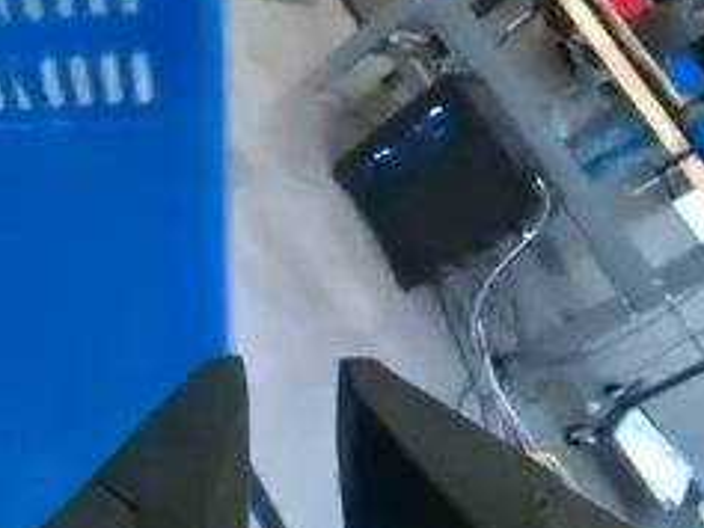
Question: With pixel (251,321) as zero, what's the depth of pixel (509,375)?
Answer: 0.91 m

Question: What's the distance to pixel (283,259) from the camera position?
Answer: 2.64 m

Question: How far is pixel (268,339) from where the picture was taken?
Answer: 2.38 m

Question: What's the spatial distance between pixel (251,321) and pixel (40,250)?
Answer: 2.14 m

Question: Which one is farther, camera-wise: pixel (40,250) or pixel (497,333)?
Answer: pixel (497,333)

